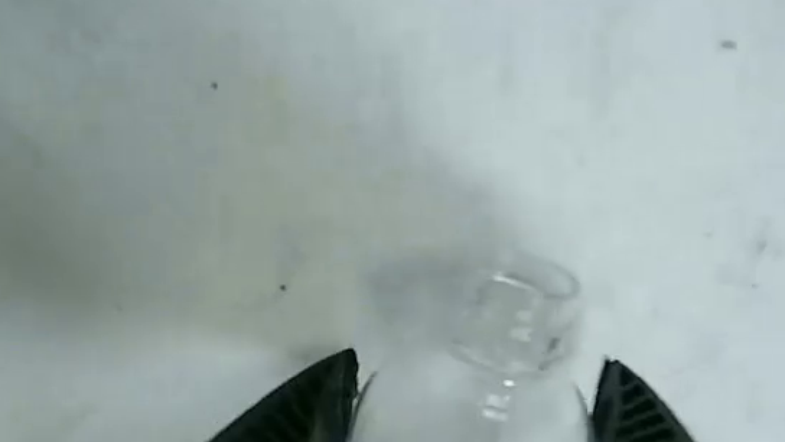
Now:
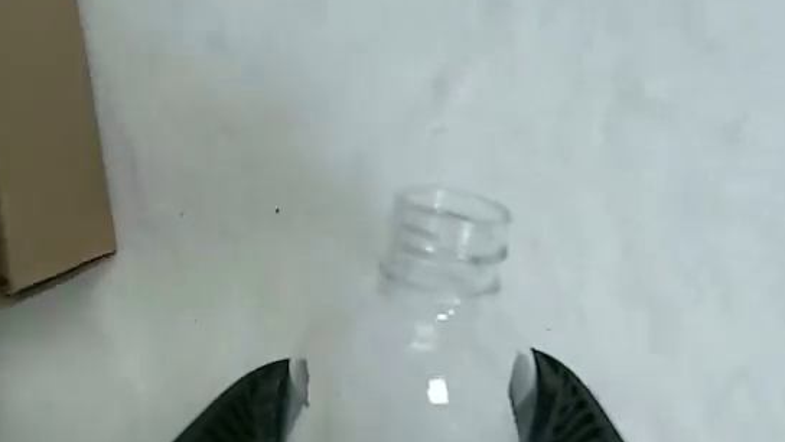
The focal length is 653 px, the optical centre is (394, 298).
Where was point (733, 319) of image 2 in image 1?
[501, 151]
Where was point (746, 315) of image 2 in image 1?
[520, 148]
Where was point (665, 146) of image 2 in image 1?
out of view
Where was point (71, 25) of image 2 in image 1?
out of view
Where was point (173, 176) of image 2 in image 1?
out of view
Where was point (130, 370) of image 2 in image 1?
out of view
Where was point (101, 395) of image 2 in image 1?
out of view
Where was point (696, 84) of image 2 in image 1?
out of view
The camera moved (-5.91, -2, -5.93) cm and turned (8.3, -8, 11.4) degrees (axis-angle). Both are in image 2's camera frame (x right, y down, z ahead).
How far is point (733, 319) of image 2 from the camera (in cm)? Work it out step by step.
In image 1: (501, 151)
Lens distortion: small
Without the rotation = (501, 151) rotated by (-8.3, 8, -11.4) degrees = (571, 217)
Shift in x = 571 - 733 = -162 px
Pixels from centre = 571 - 394 = 177 px
Depth = (focal length * move right - pixels from centre * move ahead) / shift = (653 * (-5.91) - 177 * (-5.93)) / (-162) = (-3859.23 - (-1049.61)) / (-162) = -2809.62 / (-162) = 17.3 cm
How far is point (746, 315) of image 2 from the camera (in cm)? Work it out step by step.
In image 1: (520, 148)
Lens distortion: small
Without the rotation = (520, 148) rotated by (-8.3, 8, -11.4) degrees = (589, 210)
Shift in x = 589 - 746 = -157 px
Pixels from centre = 589 - 394 = 195 px
Depth = (focal length * move right - pixels from centre * move ahead) / shift = (653 * (-5.91) - 195 * (-5.93)) / (-157) = (-3859.23 - (-1156.35)) / (-157) = -2702.88 / (-157) = 17.2 cm
